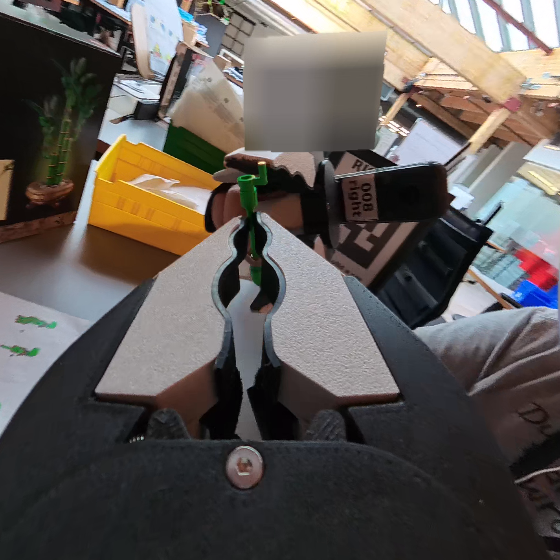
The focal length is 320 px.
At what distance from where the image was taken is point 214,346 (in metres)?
0.08

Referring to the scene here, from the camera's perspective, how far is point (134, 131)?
864 mm

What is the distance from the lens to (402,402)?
68 millimetres

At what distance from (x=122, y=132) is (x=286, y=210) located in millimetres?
805

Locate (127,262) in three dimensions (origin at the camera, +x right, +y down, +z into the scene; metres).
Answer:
(-0.243, -0.030, 0.483)

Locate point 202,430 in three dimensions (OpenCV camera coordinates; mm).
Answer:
(-84, 156, 349)

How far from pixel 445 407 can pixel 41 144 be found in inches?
18.10

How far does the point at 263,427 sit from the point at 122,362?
36.6 cm

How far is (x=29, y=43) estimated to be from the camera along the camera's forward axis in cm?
26.4

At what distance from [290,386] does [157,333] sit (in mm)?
34

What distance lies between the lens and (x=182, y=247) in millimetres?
559

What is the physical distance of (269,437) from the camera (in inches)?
15.55

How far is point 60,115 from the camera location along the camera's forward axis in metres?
0.34

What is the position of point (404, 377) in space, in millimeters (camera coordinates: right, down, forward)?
(26, 20, 72)

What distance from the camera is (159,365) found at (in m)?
0.07

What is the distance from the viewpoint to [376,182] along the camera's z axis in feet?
0.85
